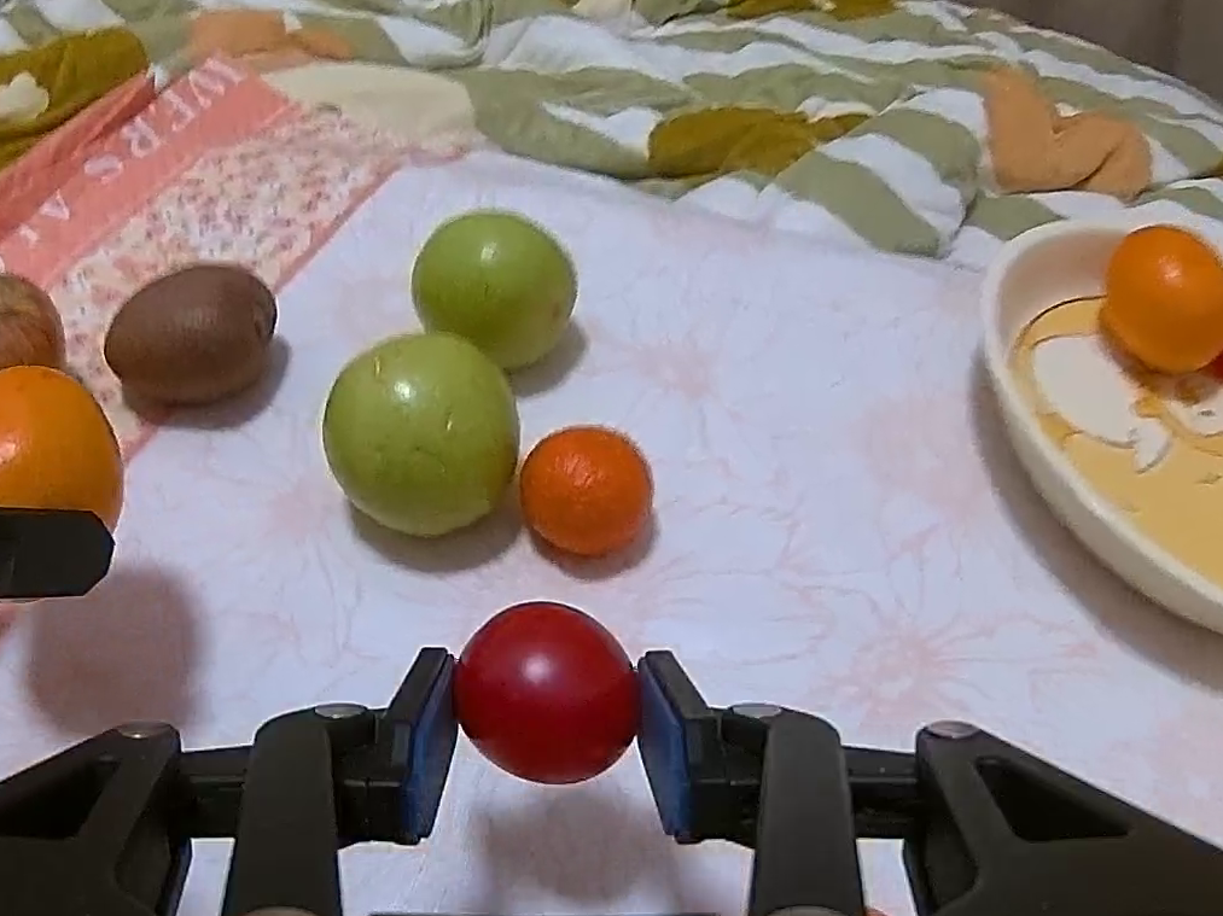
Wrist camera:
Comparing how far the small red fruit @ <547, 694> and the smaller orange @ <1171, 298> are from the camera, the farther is the smaller orange.
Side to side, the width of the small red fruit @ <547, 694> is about 3.0 centimeters.
